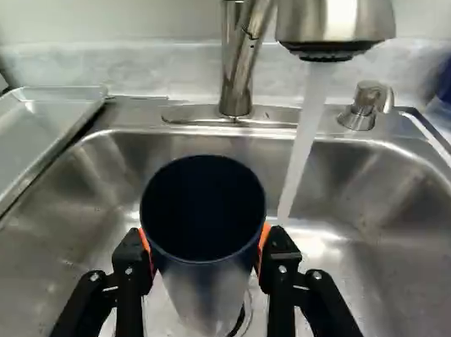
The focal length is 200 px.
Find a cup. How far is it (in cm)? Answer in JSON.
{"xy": [213, 279], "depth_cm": 10.4}
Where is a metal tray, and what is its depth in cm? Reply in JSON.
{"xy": [6, 153], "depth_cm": 33.8}
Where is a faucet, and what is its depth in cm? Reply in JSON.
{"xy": [336, 9], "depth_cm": 7.9}
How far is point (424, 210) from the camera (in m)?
0.259
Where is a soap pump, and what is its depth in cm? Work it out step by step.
Pixel: (364, 107)
Edges: (354, 130), (382, 84)
Size in the image = √((382 − 354)² + (130 − 84)²) = 54 px
Real size ≈ 7.4 cm
Distance = focal length × real size ÷ size in the image = 200 × 7.4 ÷ 54 = 27.4 cm
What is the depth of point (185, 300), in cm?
12.5
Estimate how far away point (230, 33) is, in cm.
24.8
